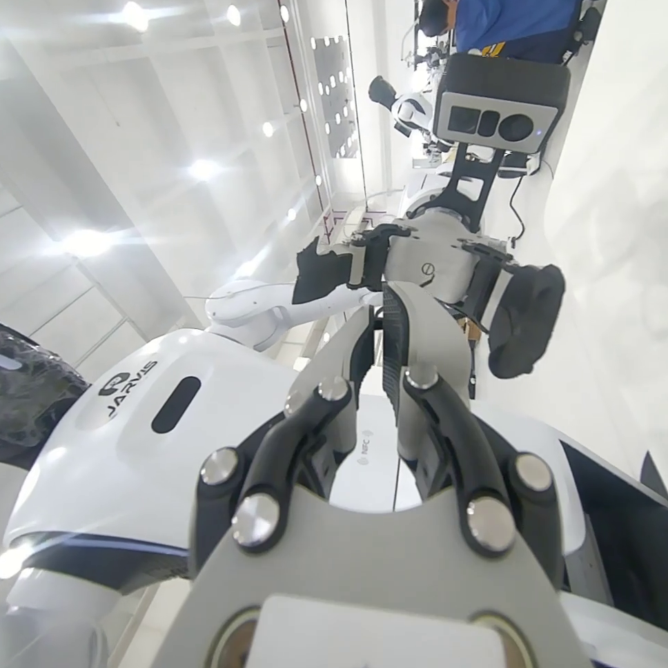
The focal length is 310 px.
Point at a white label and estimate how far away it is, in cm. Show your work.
Location: (308, 644)
Opposite edges: (252, 643), (501, 643)
Size in pixels = 501 - 252 = 249 px
Real size: about 3.7 cm
Distance from the camera = focal length * real size / size in pixels = 310 * 3.7 / 249 = 4.6 cm
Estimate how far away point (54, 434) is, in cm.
36.4
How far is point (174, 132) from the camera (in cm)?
415.9
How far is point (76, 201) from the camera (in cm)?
346.2
